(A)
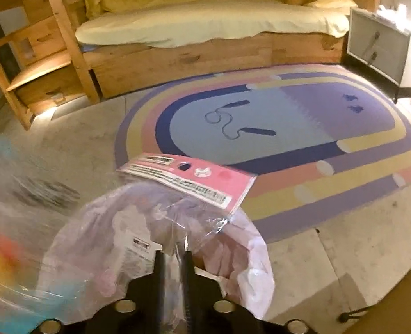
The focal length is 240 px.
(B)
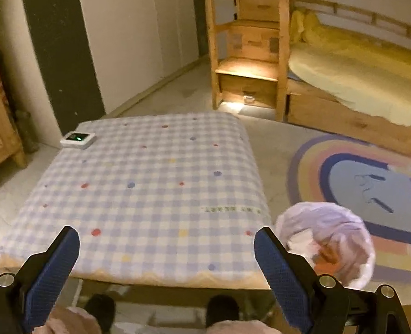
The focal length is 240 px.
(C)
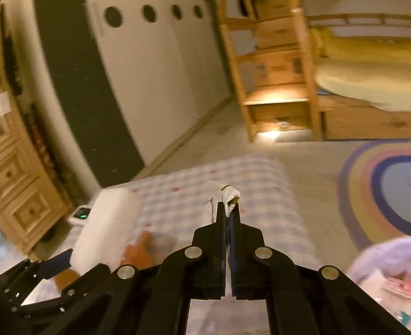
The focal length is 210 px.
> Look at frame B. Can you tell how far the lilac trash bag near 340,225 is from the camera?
about 56.9 centimetres
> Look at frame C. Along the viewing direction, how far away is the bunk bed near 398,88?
about 72.2 centimetres
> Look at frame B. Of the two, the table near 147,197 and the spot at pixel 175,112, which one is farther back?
the spot at pixel 175,112
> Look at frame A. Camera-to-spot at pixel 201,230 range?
about 13.6 centimetres
